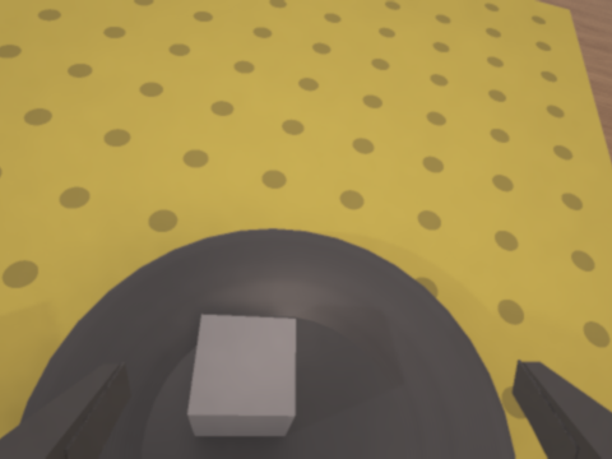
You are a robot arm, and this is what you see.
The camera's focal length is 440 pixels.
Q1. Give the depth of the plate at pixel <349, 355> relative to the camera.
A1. About 23.3 cm

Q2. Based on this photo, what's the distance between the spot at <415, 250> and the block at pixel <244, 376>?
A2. About 14.7 cm

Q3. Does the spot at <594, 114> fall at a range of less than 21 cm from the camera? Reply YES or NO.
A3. NO

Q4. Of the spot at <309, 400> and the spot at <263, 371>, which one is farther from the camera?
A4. The spot at <309, 400>

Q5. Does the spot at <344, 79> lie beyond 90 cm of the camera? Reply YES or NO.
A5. NO

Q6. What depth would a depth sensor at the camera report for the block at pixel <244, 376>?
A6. About 18.0 cm

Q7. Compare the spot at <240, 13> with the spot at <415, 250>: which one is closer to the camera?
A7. The spot at <415, 250>

